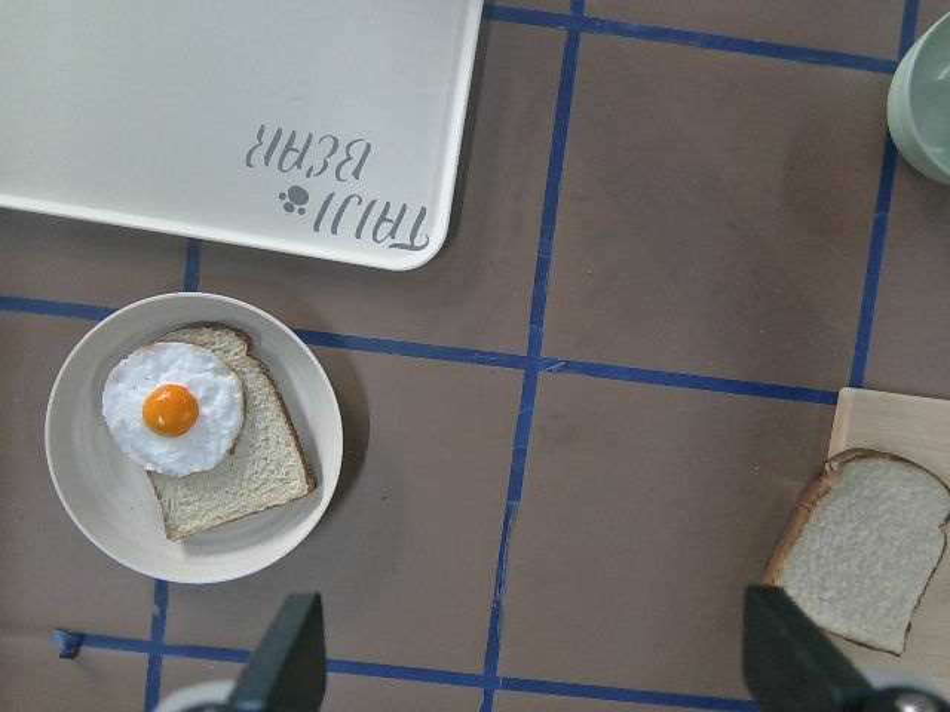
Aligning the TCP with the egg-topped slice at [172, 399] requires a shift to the left.
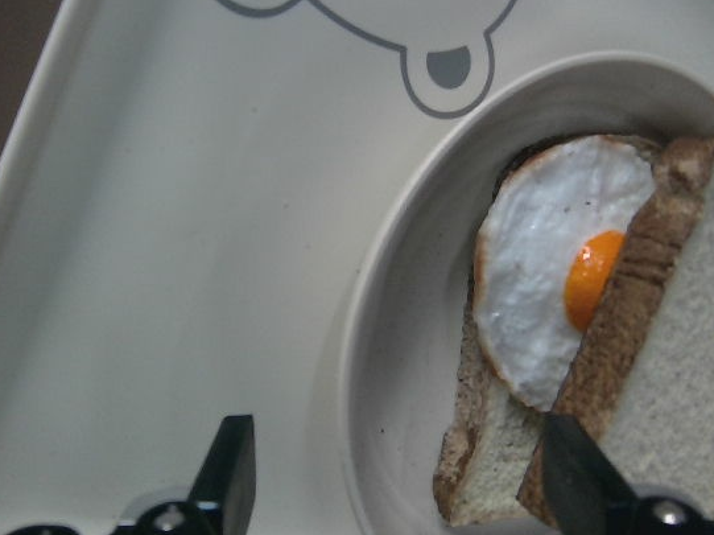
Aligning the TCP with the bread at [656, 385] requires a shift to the right.
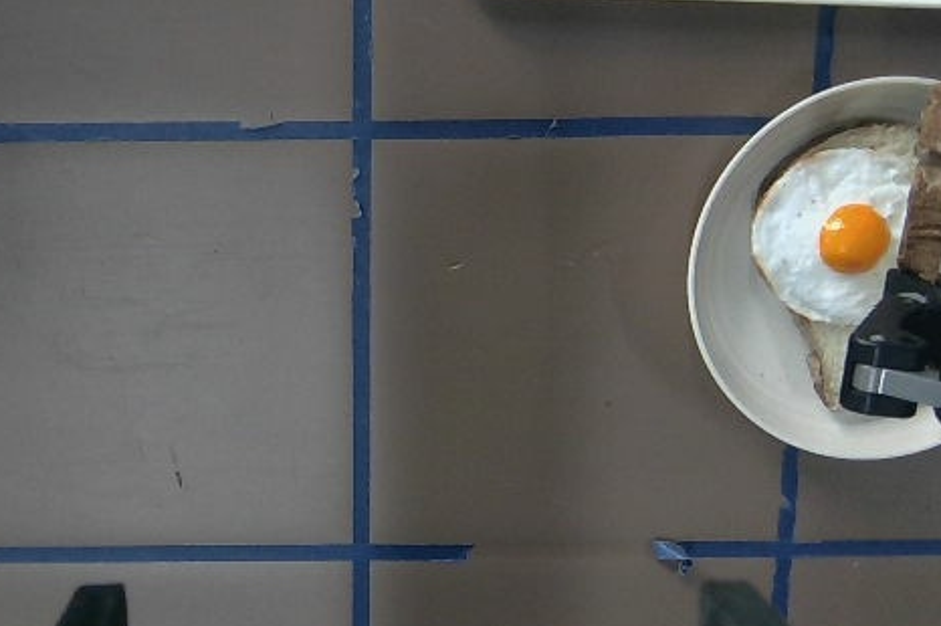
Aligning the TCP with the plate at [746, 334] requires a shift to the right.
